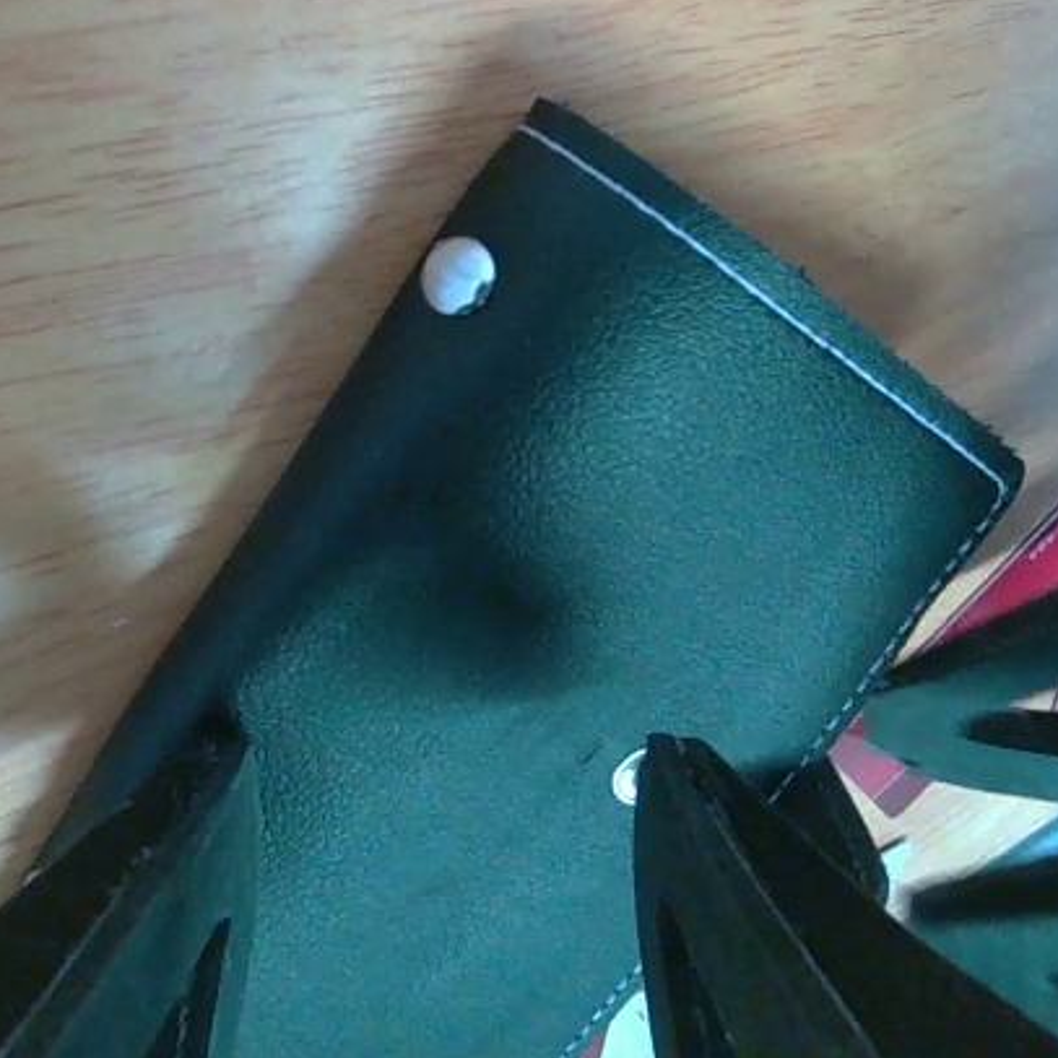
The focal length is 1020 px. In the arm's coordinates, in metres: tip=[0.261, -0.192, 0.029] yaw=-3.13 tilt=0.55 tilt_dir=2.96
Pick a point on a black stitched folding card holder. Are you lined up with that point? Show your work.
Black stitched folding card holder: at (622, 503)
Where the gripper would land: (410, 741)
Offset right in the image ~ 0.022 m
Offset up in the image ~ 0.022 m
Image right, in the arm's axes = (cos(yaw), sin(yaw)) = (cos(-3.13), sin(-3.13)) = (-1.000, -0.012)
Image up, in the arm's axes = (-sin(yaw), cos(yaw)) = (0.012, -1.000)
Move = offset right * image right + offset up * image up = 0.022 * (-1.000, -0.012) + 0.022 * (0.012, -1.000) = (-0.022, -0.022) m
New position = tip + move = (0.261, -0.192) + (-0.022, -0.022) = (0.239, -0.214) m
Length of the move = sqrt((-0.022)**2 + (-0.022)**2) = 0.031 m
Lined up (within 0.02 m)? 0.031 >= 0.02, so no
